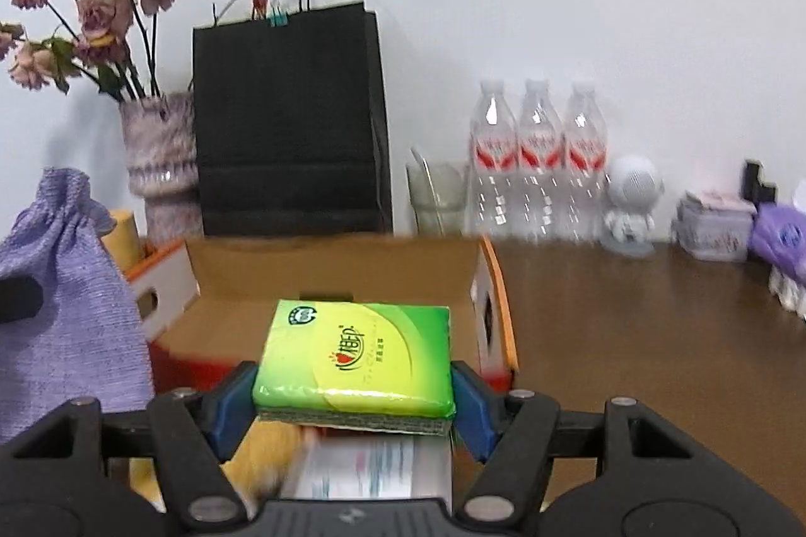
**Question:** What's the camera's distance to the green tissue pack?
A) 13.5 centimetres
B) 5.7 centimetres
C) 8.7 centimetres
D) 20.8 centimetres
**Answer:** A

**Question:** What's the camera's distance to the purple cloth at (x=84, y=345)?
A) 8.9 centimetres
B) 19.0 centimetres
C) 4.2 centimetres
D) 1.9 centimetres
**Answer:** B

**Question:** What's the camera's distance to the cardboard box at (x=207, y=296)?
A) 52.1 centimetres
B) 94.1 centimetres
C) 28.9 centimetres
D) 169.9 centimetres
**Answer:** A

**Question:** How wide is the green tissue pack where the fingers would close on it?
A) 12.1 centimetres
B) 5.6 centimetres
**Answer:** B

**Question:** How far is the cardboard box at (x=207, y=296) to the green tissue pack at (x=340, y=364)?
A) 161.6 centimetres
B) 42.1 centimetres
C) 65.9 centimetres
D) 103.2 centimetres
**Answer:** B

